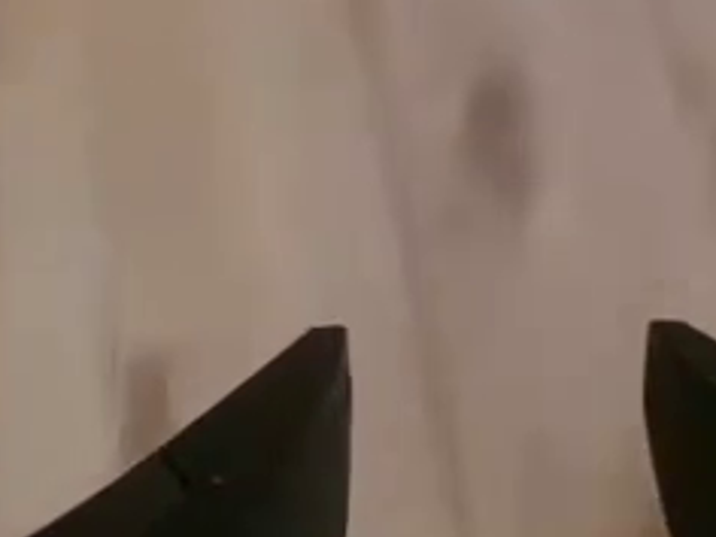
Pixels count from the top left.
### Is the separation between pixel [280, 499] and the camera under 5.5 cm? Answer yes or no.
no

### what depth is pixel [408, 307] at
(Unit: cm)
24.9 cm

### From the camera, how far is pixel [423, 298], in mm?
248 mm

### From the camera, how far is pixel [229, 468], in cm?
7.2 cm

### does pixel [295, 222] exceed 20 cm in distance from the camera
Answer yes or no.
yes

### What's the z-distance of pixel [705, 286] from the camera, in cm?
22.6 cm

